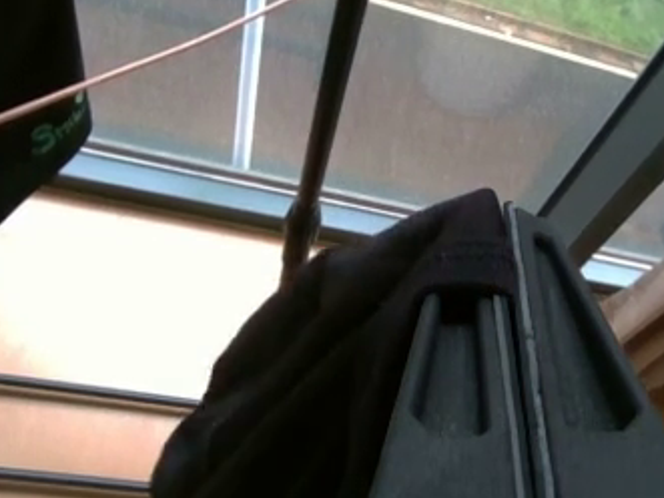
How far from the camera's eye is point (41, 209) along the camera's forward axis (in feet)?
4.425

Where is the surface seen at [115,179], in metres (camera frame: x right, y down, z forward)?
(-0.405, -0.134, 1.351)

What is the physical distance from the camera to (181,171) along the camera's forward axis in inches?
54.88

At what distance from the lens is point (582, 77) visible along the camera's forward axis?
1.108m

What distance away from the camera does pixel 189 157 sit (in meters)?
1.427

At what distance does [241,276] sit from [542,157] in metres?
0.662

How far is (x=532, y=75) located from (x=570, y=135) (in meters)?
0.178

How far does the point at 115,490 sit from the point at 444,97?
0.894 meters

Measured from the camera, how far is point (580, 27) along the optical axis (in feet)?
3.384

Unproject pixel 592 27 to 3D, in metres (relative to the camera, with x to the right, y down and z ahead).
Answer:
(0.430, -0.368, 1.024)

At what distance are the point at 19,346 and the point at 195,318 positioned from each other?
28.9 cm

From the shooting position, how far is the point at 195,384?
4.135ft

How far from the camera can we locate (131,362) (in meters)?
1.253

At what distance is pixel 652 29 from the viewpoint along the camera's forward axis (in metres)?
0.990

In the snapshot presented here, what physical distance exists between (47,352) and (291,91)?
63.4 cm

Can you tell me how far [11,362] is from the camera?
1.214 metres

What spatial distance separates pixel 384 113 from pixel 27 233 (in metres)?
0.699

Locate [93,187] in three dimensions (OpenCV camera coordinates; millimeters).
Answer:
(-450, -119, 1366)
